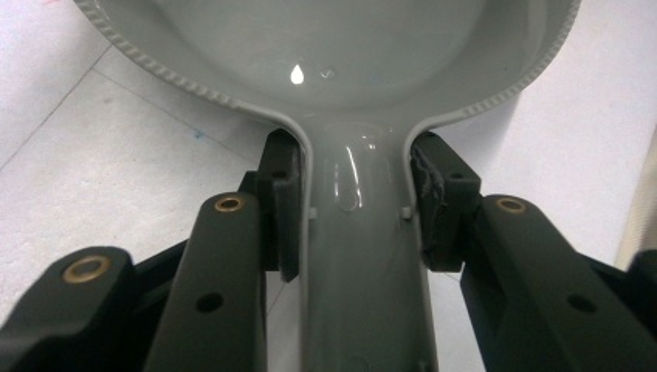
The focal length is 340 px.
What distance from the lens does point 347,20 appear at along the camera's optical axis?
0.406 ft

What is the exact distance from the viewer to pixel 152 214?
0.107 m

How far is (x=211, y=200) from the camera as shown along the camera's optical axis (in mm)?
76

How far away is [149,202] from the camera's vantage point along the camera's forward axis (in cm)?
10.8

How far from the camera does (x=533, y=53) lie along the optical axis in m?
0.105

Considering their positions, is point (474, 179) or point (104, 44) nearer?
point (474, 179)

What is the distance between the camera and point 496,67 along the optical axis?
0.109 meters

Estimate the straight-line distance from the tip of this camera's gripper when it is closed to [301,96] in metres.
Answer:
0.029

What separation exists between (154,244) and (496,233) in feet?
0.318

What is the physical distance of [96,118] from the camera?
0.364 ft

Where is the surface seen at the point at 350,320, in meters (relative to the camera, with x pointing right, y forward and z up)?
(0.005, 0.077, -0.031)

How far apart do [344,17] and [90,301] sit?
0.382ft

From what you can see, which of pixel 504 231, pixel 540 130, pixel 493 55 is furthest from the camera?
pixel 540 130

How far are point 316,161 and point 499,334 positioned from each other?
5.7cm

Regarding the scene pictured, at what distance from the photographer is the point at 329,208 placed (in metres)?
0.086

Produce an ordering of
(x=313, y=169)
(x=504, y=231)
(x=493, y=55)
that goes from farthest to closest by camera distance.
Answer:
(x=493, y=55), (x=313, y=169), (x=504, y=231)

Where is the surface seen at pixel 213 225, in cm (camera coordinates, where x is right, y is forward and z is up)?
(-2.3, 6.8, -0.8)

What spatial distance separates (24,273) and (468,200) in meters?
0.125

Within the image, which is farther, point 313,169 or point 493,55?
point 493,55

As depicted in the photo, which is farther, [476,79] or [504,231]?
[476,79]

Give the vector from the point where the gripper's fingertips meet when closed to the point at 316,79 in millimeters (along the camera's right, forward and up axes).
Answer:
(-9, 8, 32)

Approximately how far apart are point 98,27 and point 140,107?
0.032 metres

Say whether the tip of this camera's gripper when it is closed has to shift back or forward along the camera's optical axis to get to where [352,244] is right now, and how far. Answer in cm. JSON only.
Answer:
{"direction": "back", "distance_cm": 2.5}

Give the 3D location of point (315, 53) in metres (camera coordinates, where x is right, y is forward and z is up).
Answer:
(-0.005, 0.118, 0.047)

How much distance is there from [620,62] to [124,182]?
208mm

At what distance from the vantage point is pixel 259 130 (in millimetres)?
114

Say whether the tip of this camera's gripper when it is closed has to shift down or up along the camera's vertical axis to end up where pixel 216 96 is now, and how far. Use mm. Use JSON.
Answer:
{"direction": "up", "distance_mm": 19}
